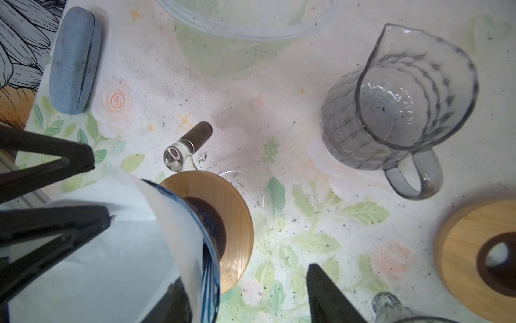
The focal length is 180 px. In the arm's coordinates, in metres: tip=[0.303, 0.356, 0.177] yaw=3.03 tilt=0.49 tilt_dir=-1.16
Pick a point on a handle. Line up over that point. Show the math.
Handle: pixel (425, 158)
Spot straight below the gripper: (281, 203)
Error right in the picture ≈ 0.118 m
Error up in the picture ≈ 0.058 m
Picture right, in the arm's axes = (cos(yaw), sin(yaw)) = (cos(3.03), sin(3.03)) = (-0.994, 0.111)
Picture up, in the arm's axes = (-sin(yaw), cos(yaw)) = (-0.111, -0.994)
Move = error right × picture right + error up × picture up = 0.118 × (-0.994, 0.111) + 0.058 × (-0.111, -0.994) = (-0.124, -0.045) m
Goal = tip + move = (0.303, 0.356) + (-0.124, -0.045) = (0.179, 0.311) m
Length of the move = √((-0.124)² + (-0.045)²) = 0.132 m
Lined up before the move (within 0.02 m)? 0.132 ≥ 0.02, so no
